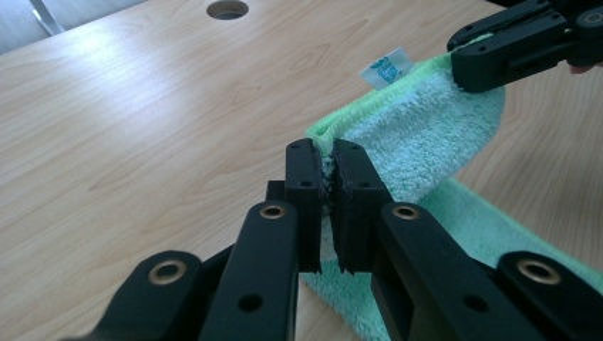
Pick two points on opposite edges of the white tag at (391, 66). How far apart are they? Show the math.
Actual size: about 1.9 cm
Edge pixels: (368, 82), (407, 57)
Apparent size = sqrt((407 - 368)^2 + (82 - 57)^2) = 46 px
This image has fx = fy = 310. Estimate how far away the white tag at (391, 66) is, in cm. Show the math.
Distance = focal length * actual size / apparent size = 310 * 1.9 / 46 = 12.8 cm
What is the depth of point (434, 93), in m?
0.123
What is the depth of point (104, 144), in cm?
23.3
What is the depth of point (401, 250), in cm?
6.0
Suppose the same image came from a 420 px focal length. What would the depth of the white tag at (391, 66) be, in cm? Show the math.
Distance = focal length * actual size / apparent size = 420 * 1.9 / 46 = 17.3 cm
